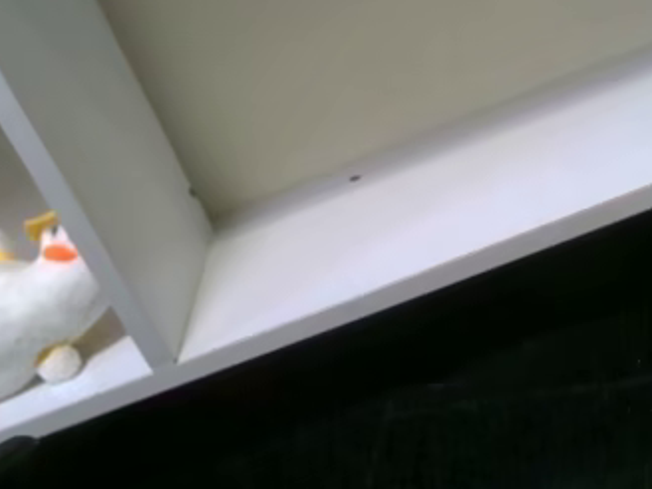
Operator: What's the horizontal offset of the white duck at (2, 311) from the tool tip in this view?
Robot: The lateral move that lines the hand up with the white duck at (2, 311) is 7.5 inches left.
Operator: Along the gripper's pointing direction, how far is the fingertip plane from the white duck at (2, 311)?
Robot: In the pointing direction, the distance still to close between the jaws and the white duck at (2, 311) is 8.2 inches.
